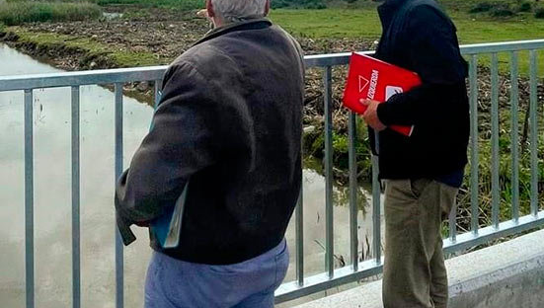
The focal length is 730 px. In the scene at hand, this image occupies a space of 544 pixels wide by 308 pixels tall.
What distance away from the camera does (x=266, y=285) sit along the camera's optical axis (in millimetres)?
2012

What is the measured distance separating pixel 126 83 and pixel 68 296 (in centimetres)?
343

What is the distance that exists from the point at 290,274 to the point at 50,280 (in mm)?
1831

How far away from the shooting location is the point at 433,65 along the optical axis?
229 centimetres

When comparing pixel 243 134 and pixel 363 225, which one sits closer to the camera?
pixel 243 134

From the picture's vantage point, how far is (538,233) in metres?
3.69

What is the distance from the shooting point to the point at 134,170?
174cm

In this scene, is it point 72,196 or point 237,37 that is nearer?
point 237,37

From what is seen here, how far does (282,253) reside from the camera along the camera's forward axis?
6.78 feet

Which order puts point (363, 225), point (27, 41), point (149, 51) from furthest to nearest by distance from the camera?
1. point (27, 41)
2. point (149, 51)
3. point (363, 225)

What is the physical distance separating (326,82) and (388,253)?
28.4 inches

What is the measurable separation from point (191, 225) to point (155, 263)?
0.18 metres

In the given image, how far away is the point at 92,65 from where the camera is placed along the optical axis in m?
22.2

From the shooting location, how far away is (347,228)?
730 centimetres

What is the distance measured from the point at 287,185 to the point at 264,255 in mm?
201

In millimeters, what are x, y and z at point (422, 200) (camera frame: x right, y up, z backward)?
(505, -158, -2466)

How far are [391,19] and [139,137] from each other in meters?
6.17

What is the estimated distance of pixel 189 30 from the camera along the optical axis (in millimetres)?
36571

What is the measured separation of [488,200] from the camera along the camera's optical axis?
6772mm

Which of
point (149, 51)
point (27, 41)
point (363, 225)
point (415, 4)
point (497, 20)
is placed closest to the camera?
point (415, 4)

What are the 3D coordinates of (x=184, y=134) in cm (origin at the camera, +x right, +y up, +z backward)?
(-20, 4, -171)

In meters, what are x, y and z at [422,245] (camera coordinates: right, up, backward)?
(0.51, -0.31, -2.49)

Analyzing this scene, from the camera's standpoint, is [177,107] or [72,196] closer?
[177,107]
